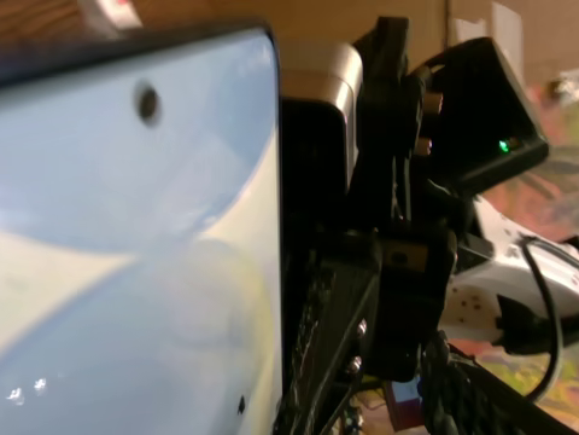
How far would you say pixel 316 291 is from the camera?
0.126 metres

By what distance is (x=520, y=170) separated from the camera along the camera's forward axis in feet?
0.650

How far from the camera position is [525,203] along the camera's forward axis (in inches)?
42.11

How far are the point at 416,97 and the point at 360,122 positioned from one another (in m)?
0.018

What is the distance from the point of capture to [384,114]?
0.350 feet

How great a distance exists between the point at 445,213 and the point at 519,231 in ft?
0.489

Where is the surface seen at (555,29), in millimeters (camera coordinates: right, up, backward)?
(528, 373, -745)

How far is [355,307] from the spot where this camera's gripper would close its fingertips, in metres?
0.034

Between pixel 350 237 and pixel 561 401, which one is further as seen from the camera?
pixel 561 401

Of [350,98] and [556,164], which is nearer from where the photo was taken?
[350,98]

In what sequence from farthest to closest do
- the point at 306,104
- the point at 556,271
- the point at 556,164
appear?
the point at 556,164 > the point at 556,271 > the point at 306,104

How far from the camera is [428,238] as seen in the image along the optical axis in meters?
0.144

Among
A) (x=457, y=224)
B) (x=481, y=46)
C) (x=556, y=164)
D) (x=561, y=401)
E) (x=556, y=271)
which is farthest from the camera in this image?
(x=561, y=401)

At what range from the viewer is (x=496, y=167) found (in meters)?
0.189

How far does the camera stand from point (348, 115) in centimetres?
9.8

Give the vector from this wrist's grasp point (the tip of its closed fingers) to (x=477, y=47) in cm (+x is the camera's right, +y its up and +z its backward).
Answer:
(7.8, 10.8, -7.2)

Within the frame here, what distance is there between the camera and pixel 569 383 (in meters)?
1.829

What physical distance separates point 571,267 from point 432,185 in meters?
0.248

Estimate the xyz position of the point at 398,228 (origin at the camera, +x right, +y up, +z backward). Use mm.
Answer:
(42, -4, -147)

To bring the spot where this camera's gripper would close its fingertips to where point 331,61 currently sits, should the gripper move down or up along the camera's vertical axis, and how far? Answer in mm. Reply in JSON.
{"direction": "up", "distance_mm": 75}

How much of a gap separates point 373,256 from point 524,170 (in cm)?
11.9

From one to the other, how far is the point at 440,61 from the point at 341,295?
0.121m

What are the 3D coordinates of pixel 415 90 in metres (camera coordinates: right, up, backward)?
(0.036, 0.036, -0.110)

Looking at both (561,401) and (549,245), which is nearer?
(549,245)

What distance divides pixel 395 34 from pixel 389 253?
7.6cm

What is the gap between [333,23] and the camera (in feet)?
2.442
